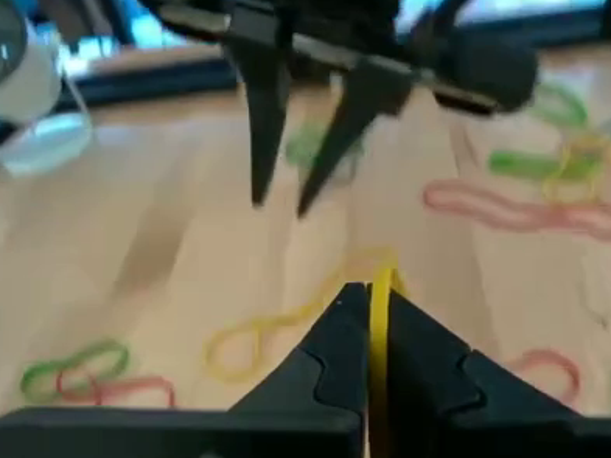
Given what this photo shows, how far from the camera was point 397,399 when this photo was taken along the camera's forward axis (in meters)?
0.079

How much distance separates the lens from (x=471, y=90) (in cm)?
21.9

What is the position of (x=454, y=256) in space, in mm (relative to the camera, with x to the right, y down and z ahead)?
(108, 20, 364)

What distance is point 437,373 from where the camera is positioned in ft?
0.219

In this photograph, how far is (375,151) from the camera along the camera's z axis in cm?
47.2

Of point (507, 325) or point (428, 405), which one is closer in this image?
point (428, 405)

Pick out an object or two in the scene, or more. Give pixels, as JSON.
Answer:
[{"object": "yellow band", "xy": [381, 306]}]

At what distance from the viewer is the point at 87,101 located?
638 mm

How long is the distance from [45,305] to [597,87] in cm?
53.6

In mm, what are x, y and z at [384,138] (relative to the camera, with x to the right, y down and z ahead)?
(76, -87, 484)

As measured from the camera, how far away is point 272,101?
23.3 cm

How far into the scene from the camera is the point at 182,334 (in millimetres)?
358

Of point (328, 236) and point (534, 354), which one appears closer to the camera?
point (534, 354)

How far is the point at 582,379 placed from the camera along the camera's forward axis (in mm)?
285

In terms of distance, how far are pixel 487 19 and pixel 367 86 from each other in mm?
439

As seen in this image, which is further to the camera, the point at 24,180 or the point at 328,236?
the point at 24,180

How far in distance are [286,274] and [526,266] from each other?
0.558ft

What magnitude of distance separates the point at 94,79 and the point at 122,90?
6.9 centimetres
